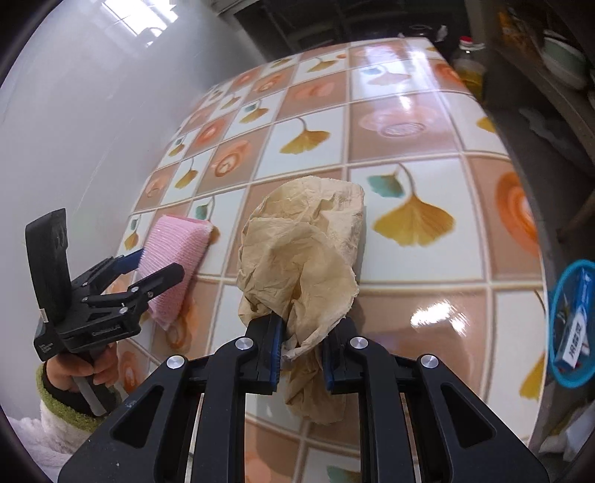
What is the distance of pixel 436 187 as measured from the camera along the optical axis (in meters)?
0.132

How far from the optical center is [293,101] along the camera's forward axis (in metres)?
0.257

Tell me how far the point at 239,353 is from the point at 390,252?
0.331 ft

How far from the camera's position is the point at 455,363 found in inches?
3.42

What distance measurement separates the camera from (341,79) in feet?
0.779

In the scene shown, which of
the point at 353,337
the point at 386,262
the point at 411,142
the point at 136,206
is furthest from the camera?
the point at 136,206

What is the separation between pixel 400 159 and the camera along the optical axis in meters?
0.154

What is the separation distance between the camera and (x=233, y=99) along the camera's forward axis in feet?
1.196

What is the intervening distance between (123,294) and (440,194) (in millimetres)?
235

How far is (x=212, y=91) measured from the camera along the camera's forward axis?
0.478m

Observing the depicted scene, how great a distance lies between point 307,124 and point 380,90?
9.1cm

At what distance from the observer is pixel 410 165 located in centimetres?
14.8

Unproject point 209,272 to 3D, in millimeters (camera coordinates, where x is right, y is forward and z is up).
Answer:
(-83, 190, -25)

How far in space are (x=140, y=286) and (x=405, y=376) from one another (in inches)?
7.12

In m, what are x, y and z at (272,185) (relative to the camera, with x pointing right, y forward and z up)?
(-0.029, 0.201, 0.053)

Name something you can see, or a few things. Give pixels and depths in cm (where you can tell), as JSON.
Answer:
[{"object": "bottle", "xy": [470, 62]}, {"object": "blue basket", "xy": [573, 323]}, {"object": "crumpled brown paper wad", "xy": [305, 242], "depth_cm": 8.5}]

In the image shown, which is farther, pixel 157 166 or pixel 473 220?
pixel 157 166

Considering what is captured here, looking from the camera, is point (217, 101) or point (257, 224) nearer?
point (257, 224)
